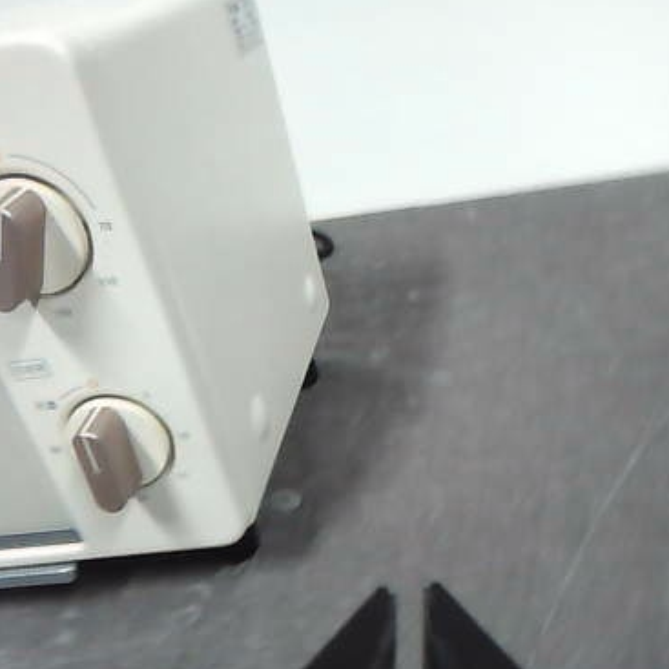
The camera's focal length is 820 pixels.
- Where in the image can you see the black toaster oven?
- The camera can't see the black toaster oven from here.
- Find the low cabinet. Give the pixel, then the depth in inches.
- This photo doesn't show any low cabinet.
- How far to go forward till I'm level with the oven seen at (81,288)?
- ~5.7 in
